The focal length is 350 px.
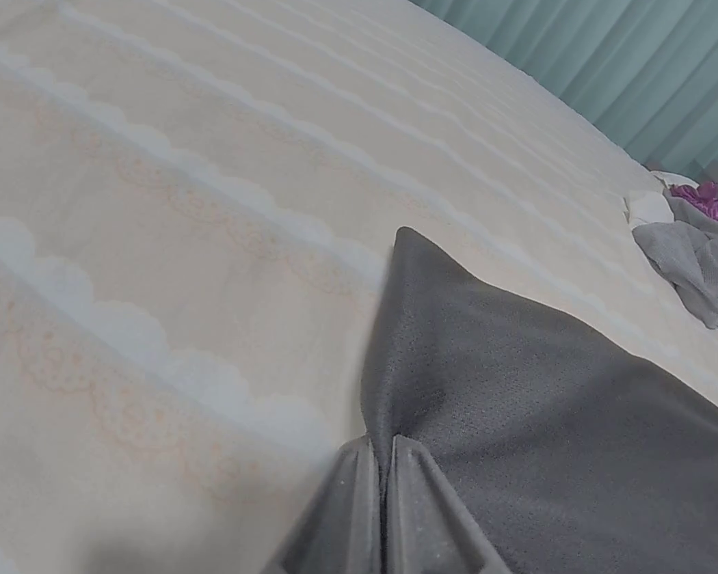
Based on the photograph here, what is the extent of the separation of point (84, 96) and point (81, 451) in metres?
0.167

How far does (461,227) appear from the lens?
7.82 inches

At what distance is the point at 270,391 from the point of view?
10.4 cm

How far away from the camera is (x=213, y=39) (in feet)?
0.725

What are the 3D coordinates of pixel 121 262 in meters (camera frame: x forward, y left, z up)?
(0.106, 0.079, 0.007)

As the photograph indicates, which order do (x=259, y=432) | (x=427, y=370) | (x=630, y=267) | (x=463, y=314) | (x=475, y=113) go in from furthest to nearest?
(x=475, y=113), (x=630, y=267), (x=463, y=314), (x=427, y=370), (x=259, y=432)

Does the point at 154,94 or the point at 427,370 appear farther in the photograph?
the point at 154,94

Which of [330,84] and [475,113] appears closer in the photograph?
[330,84]

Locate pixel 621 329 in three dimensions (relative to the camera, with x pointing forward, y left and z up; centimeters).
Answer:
(21.4, -18.7, -3.3)

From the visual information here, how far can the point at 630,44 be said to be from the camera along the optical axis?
3.162ft

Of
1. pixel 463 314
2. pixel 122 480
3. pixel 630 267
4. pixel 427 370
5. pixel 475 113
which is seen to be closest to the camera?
pixel 122 480

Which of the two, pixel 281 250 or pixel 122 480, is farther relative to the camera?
pixel 281 250

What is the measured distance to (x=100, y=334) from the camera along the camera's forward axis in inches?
3.58

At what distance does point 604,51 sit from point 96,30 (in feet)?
5.313

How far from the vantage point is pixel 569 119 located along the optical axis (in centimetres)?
75.9

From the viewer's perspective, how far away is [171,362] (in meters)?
0.096

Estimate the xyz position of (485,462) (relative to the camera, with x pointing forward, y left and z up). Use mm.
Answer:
(110, -42, -61)

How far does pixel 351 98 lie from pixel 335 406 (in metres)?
0.225

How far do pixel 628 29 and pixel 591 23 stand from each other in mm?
154

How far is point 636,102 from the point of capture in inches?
43.50

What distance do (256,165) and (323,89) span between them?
0.376ft

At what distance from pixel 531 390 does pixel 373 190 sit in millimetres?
125

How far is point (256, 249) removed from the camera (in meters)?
0.132
